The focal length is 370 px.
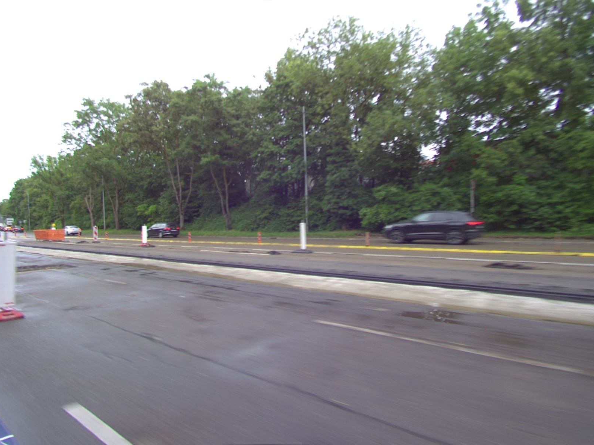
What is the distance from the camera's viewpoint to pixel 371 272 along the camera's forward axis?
33.7ft

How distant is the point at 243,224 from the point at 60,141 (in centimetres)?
3233

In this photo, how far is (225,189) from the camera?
39.1 metres

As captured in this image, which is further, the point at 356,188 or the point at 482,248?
the point at 356,188

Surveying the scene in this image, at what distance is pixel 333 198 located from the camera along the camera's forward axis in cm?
2698

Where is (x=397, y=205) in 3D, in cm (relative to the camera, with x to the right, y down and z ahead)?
(728, -118, 2777)

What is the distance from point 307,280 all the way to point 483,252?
8545 mm

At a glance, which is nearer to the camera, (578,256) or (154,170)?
(578,256)

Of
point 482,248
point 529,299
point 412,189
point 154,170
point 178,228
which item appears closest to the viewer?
point 529,299

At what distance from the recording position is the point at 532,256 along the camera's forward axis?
1340 centimetres

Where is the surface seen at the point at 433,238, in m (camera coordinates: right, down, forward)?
(6.89, 0.80, 19.43)

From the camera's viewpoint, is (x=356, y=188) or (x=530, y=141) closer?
(x=530, y=141)

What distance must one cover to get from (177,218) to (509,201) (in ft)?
107

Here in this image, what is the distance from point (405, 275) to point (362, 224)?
18.5m

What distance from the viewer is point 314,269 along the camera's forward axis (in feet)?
36.4

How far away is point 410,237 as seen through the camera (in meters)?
20.1

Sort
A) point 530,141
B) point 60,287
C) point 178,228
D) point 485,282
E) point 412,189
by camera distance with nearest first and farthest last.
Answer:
1. point 485,282
2. point 60,287
3. point 530,141
4. point 412,189
5. point 178,228

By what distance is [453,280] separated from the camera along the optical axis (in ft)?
28.1

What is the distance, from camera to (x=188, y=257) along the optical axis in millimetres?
15564

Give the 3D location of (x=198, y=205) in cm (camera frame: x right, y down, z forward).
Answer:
(-1166, -200, 4309)

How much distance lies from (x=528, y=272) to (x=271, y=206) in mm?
24748

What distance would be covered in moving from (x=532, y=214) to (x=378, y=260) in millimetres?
12682

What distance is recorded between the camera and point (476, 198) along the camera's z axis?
23451mm
